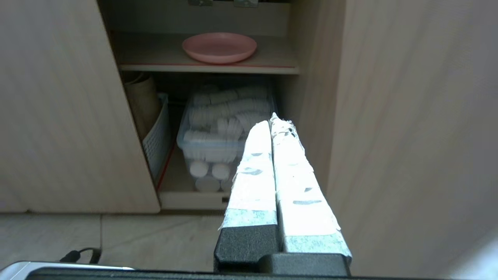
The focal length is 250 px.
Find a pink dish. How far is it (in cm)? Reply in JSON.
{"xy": [220, 48], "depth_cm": 71.2}
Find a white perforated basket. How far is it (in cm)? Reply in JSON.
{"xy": [156, 143], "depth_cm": 82.9}
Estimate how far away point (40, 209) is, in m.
0.793
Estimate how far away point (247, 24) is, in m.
0.821
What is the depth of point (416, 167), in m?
0.254
